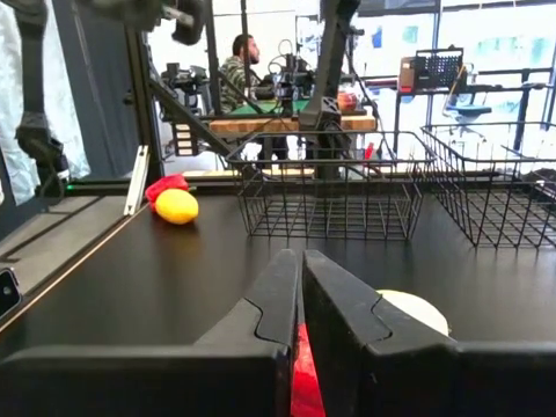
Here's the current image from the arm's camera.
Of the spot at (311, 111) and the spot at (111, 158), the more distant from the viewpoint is the spot at (111, 158).
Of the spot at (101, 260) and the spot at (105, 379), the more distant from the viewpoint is the spot at (101, 260).
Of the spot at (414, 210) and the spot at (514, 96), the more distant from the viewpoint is the spot at (514, 96).
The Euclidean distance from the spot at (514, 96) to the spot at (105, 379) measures 175.3 inches.
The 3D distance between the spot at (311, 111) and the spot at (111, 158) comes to 145.9 inches.
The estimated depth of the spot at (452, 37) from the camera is 148.9 inches.
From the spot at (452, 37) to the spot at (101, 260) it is 165.4 inches.
